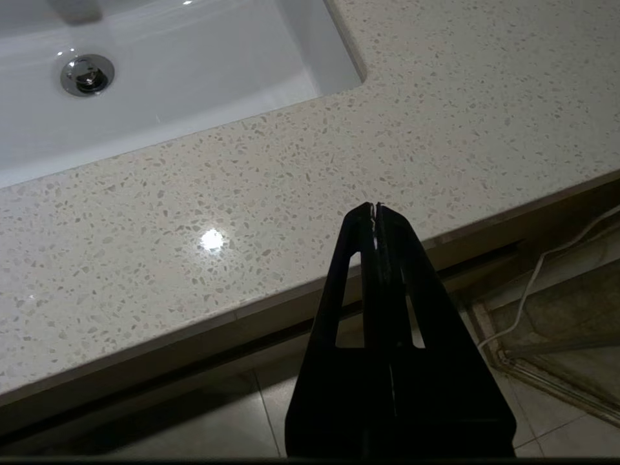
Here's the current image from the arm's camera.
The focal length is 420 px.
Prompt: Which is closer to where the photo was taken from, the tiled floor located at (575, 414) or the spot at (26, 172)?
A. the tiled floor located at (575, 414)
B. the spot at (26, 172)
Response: B. the spot at (26, 172)

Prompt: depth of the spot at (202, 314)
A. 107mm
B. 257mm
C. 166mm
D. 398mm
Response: B. 257mm

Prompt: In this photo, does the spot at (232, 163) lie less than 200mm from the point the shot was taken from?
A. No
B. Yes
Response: A. No

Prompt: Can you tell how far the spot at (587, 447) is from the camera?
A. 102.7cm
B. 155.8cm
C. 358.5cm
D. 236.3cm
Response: A. 102.7cm

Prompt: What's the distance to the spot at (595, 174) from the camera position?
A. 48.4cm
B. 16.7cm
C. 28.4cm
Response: C. 28.4cm

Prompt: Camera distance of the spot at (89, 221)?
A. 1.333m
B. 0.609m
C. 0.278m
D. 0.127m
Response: C. 0.278m

